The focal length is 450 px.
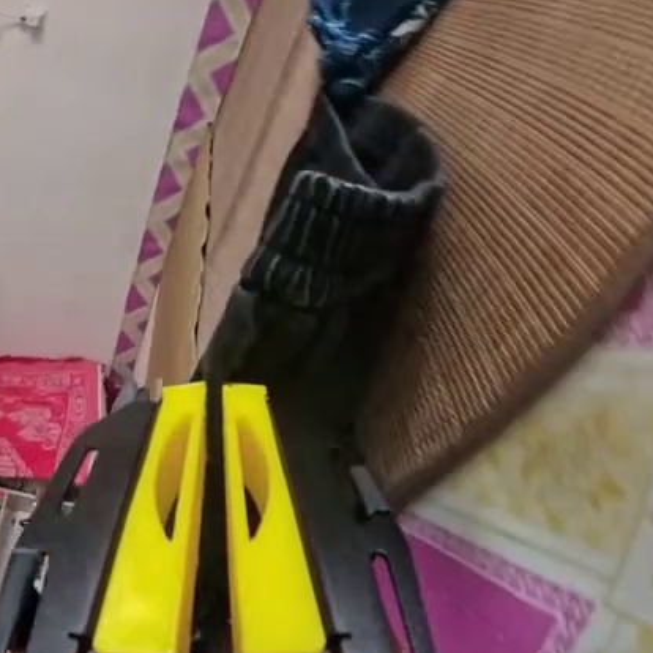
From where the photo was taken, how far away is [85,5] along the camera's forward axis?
5.496 feet

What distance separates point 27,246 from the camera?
97.43 inches

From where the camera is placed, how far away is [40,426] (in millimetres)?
2816

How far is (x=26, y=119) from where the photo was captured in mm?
1964

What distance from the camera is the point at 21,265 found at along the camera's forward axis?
2.555 metres

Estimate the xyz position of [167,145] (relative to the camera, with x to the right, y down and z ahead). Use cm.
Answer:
(-80.1, -99.0, 224.8)

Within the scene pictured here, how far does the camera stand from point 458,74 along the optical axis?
1.213 feet

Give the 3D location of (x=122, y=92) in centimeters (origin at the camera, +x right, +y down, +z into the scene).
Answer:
(-96.3, -122.8, 200.6)

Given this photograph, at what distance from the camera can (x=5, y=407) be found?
282.0cm

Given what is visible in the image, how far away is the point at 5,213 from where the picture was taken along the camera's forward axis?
2.289 meters

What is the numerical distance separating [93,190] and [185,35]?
3.324 feet

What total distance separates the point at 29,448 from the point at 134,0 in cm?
292.8

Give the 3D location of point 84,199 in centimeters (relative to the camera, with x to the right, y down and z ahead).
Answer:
(-136.8, -78.8, 235.7)

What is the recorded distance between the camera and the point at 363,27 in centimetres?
47.1
